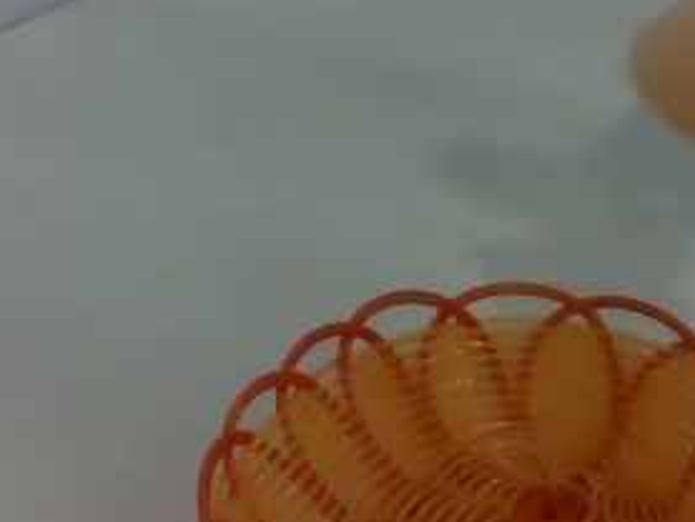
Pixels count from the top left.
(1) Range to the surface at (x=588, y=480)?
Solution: 15.3 inches.
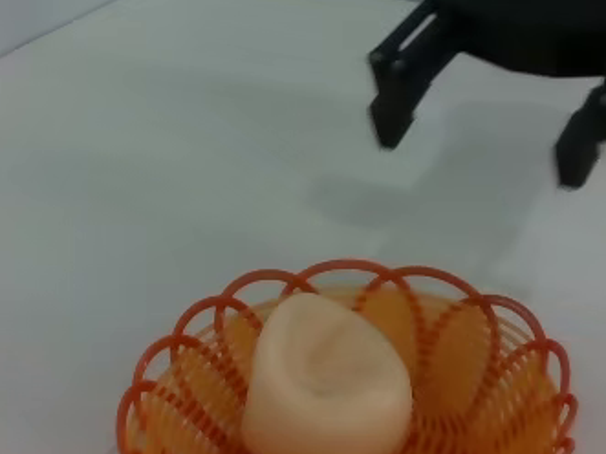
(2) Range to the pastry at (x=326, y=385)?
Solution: 13.8 inches.
